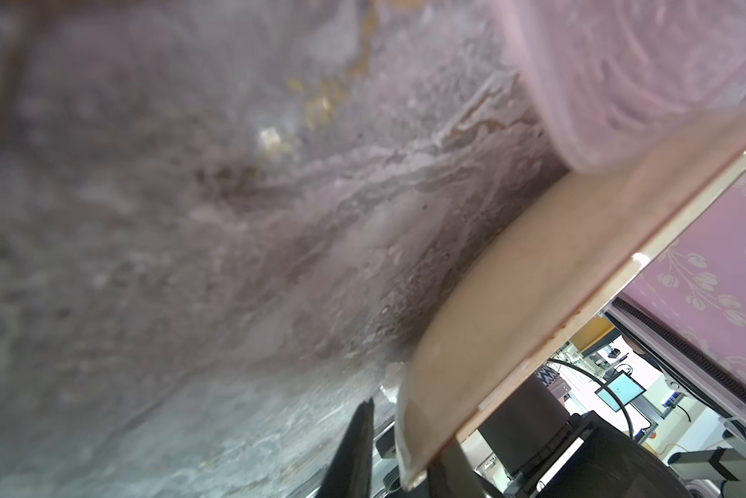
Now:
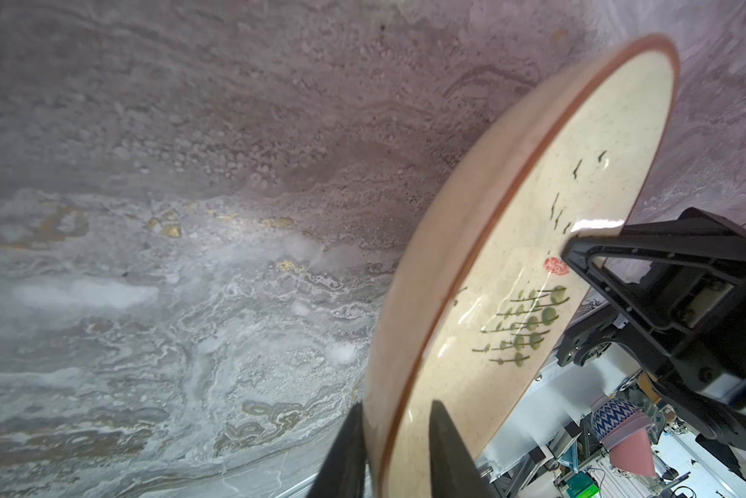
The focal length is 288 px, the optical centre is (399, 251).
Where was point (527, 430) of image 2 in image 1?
hidden
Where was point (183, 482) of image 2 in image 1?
out of view
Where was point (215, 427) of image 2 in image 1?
out of view
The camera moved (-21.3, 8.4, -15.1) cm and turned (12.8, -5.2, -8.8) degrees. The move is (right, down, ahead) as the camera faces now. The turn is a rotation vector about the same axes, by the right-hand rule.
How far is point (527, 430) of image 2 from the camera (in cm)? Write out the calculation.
In image 1: hidden, so can't triangulate
Depth by eye ≈ 53.4 cm
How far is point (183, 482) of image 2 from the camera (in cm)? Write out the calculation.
In image 1: out of view, so can't triangulate
Depth by eye ≈ 17.4 cm
